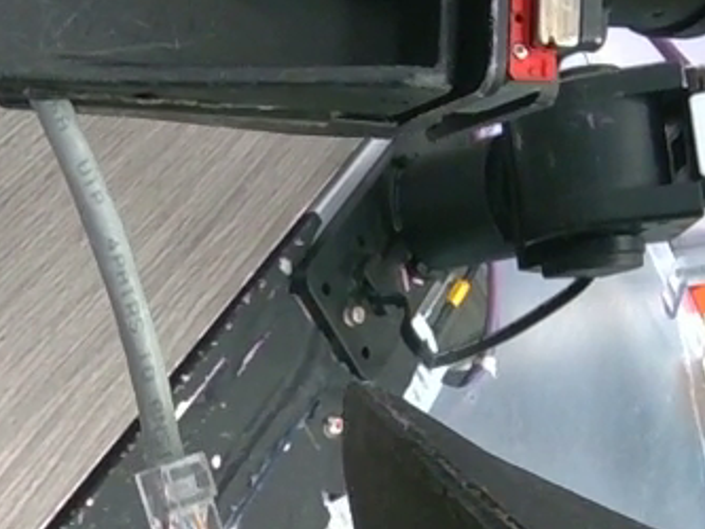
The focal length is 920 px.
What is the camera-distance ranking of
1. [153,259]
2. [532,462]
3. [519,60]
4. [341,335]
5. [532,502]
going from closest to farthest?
[532,502] → [519,60] → [153,259] → [341,335] → [532,462]

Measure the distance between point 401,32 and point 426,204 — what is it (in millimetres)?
317

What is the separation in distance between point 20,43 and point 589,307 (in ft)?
1.892

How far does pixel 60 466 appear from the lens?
0.317 metres

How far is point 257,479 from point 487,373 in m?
0.204

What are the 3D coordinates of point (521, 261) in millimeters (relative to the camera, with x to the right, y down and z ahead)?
(75, -1, 451)

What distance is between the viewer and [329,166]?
472mm

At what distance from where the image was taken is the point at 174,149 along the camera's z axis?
0.388 metres

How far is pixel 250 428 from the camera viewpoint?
397mm

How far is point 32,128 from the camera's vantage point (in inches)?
13.02

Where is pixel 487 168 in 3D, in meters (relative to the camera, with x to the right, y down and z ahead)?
(0.061, -0.045, 0.456)

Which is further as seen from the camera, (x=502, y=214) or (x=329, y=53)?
(x=502, y=214)

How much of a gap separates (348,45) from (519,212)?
0.283 metres

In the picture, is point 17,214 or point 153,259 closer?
point 17,214

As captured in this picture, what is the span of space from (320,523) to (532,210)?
0.168m

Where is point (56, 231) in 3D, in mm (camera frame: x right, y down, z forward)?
(-111, -13, 333)

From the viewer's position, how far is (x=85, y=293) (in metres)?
0.339

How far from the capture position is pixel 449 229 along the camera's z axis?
475mm

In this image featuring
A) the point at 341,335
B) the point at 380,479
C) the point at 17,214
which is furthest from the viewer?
the point at 341,335

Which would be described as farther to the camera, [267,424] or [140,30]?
[267,424]

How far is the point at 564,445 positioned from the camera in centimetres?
61.7

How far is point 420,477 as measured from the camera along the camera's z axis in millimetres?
106

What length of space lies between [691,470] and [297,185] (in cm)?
47.3
